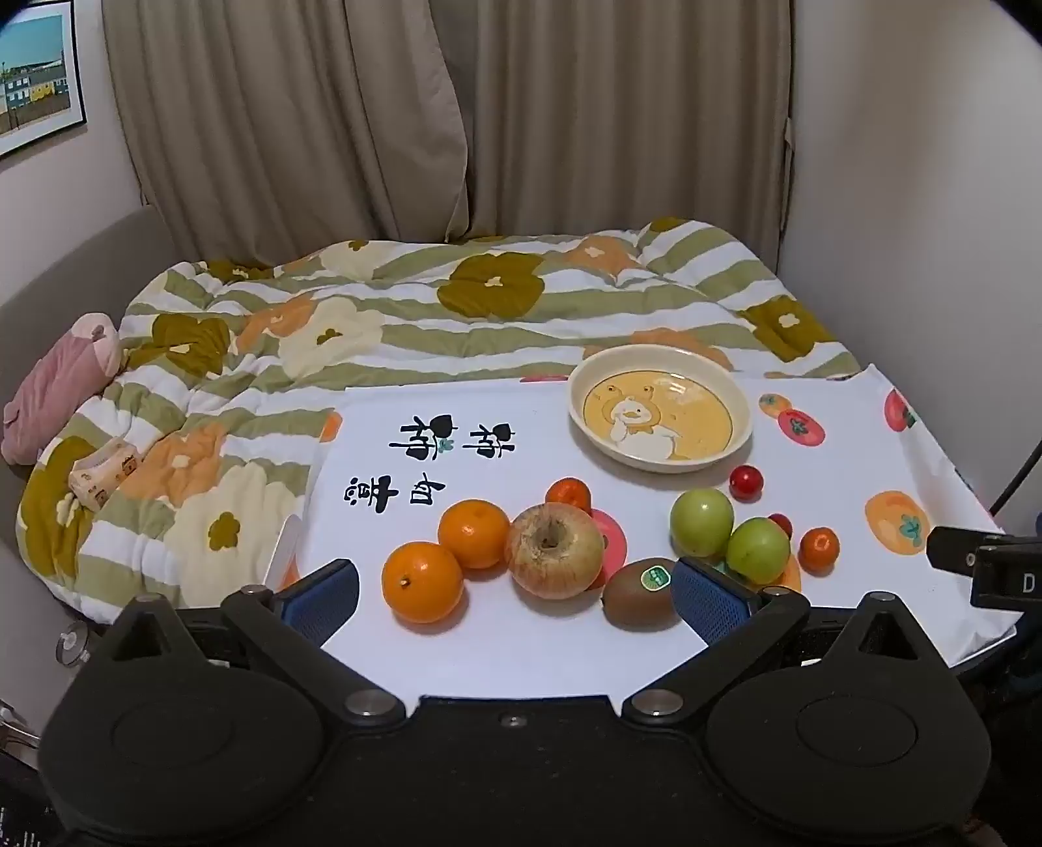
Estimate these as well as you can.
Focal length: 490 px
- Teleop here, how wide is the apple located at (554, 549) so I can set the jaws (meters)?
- 0.067 m
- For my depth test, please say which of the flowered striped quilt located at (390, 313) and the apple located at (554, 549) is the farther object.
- The flowered striped quilt
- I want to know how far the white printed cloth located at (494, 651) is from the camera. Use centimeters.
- 33.4 cm
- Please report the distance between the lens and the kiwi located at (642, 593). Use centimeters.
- 32.2 cm
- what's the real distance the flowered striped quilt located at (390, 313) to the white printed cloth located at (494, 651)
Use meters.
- 0.892 m
